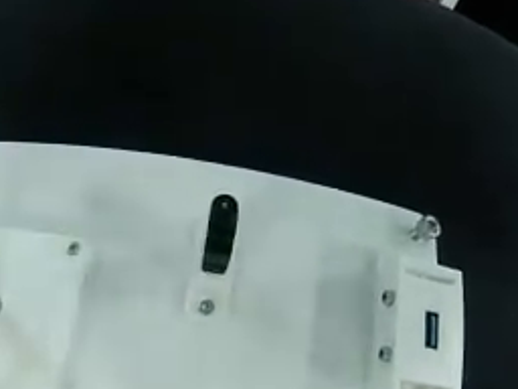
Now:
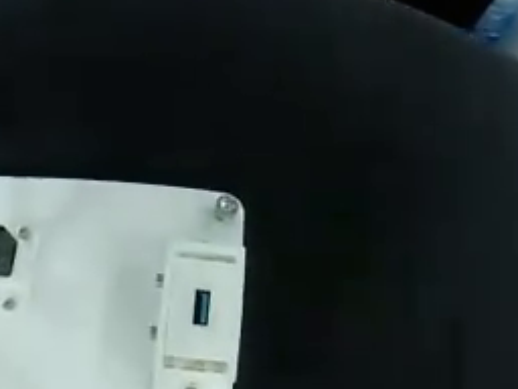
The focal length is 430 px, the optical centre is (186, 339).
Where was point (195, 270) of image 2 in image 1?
[424, 290]
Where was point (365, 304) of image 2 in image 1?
out of view
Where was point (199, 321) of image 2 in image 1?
[430, 344]
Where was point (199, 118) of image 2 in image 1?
[379, 133]
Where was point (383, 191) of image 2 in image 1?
out of view
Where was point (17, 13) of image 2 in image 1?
out of view
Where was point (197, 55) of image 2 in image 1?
[364, 68]
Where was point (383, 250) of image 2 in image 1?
out of view
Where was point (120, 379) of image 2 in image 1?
out of view
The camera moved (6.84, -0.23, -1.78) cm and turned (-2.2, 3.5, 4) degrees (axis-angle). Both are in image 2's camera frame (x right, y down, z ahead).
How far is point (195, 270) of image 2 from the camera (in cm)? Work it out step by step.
Same point in image 1: (424, 290)
Lens distortion: too large to triangulate
Estimated depth: about 15.1 cm
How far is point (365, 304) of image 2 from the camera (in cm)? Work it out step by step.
Same point in image 1: out of view, so can't triangulate
Estimated depth: about 18.1 cm
